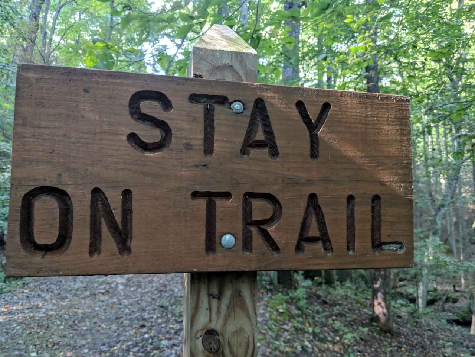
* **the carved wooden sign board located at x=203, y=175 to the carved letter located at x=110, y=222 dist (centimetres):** 12.5
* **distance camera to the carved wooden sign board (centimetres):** 52.6
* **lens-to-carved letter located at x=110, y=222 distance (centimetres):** 50.5
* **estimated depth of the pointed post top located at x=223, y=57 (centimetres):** 59.9
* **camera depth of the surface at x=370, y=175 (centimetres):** 57.4
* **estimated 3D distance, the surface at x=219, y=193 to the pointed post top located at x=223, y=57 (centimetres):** 20.3
